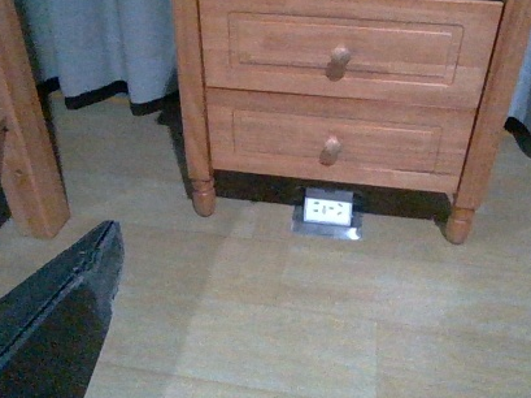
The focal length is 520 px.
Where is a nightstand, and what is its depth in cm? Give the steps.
Location: (351, 24)
Edge pixels: (176, 29), (518, 66)
Size in the image = √((518 − 176)² + (66 − 29)²) = 344 px
Real size ≈ 42.9 cm
Distance = focal length × real size / size in the image = 520 × 42.9 / 344 = 64.8 cm
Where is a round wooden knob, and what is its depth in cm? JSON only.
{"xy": [339, 59], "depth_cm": 66.2}
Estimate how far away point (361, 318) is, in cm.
70.6
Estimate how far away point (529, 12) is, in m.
0.59
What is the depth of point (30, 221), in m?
0.80
